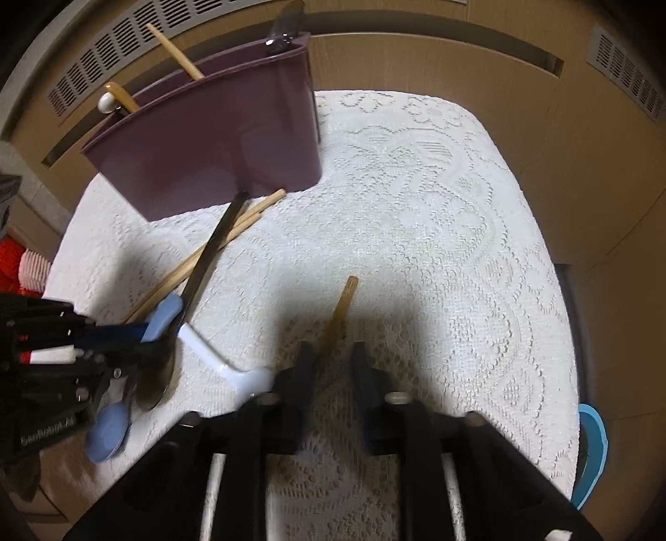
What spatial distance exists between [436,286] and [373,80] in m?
0.241

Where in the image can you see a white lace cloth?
[437, 250]

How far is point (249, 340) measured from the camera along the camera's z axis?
138mm

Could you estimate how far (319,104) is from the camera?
0.228m

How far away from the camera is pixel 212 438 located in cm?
6.2

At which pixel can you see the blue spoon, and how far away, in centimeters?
(165,314), 13.1 centimeters

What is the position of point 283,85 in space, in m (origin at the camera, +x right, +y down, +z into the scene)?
(-0.026, -0.104, 0.105)

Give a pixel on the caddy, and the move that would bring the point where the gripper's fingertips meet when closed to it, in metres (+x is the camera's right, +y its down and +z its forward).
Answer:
[217,137], offset (-0.072, -0.126, 0.000)

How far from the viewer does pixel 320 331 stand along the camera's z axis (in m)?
0.136

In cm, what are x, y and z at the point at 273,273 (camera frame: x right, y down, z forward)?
(-3.6, -0.5, 15.4)

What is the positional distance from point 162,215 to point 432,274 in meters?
0.224

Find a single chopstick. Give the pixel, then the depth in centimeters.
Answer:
[344,300], 14.2 centimeters

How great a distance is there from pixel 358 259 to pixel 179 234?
14.3 cm

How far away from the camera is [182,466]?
46 mm

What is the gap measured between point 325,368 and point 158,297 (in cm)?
12.8

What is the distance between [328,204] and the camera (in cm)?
17.2

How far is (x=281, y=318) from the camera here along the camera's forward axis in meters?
0.141

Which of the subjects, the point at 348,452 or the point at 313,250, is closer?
the point at 348,452

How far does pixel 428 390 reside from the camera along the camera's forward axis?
0.381 feet

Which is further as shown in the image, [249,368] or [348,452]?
[249,368]

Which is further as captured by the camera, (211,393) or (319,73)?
(319,73)
